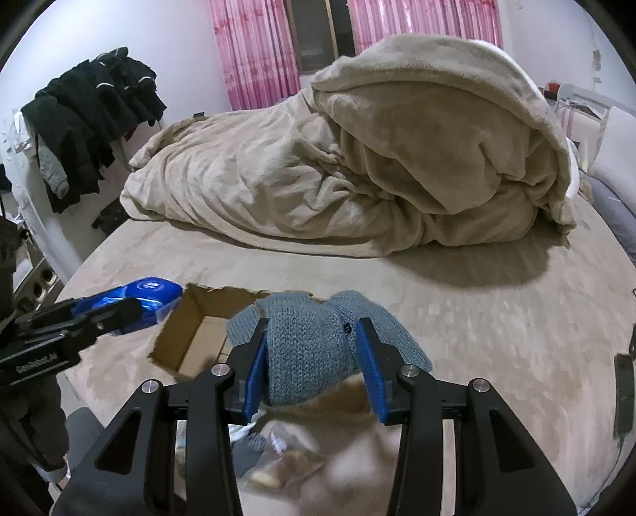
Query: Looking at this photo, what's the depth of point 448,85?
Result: Looks like 6.7 inches.
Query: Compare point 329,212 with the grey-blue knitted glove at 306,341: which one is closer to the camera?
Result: It looks like the grey-blue knitted glove at 306,341 is nearer.
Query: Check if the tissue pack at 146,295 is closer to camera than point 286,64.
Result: Yes
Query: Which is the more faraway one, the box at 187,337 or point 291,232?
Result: It's point 291,232.
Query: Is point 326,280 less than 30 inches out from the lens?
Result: Yes
